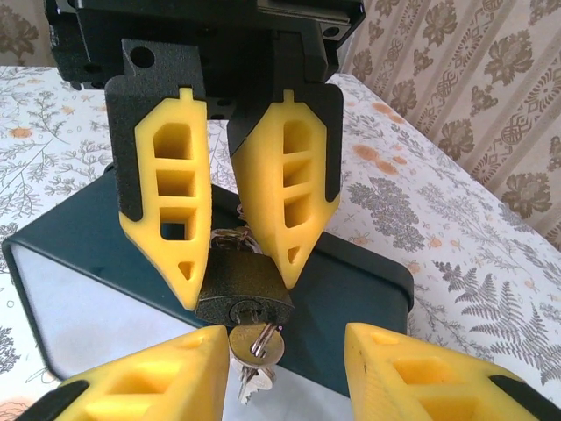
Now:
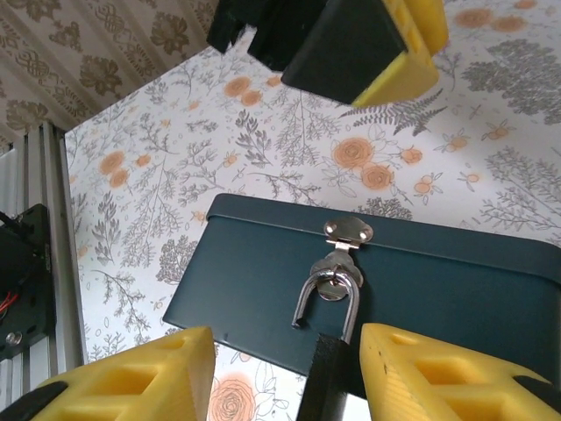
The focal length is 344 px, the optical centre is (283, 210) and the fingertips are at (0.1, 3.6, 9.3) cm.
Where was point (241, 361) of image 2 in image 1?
[40, 382]
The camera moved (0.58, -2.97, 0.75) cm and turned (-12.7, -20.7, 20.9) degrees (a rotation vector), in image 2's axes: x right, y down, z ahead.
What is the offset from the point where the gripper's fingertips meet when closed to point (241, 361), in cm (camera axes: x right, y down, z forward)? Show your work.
Same point in image 1: (40, 382)
Lens distortion: small
Without the rotation = (40, 382) rotated by (12.7, 20.7, -20.9) degrees = (250, 319)
Disparity in y = 319 - 361 = -42 px
Pixels from centre = 319 - 210 = 109 px
Depth = (focal length × move down - pixels from centre × move ahead) / disparity = (344 × (-2.97) - 109 × 0.75) / (-42) = (-1021.68 - 81.75) / (-42) = -1103.43 / (-42) = 26.3 cm
Right of the camera = (x - centre x) × depth / focal length = (241 - 283) × 26.3 / 344 = -3.2 cm
Down from the camera = (y - centre y) × depth / focal length = (361 - 210) × 26.3 / 344 = 11.5 cm
Offset = (right, down, depth) - fingertips = (-3.2, 11.5, 26.3) - (0.1, 3.6, 9.3) = (-3.3, 7.9, 17.0) cm
Between the fingers? no
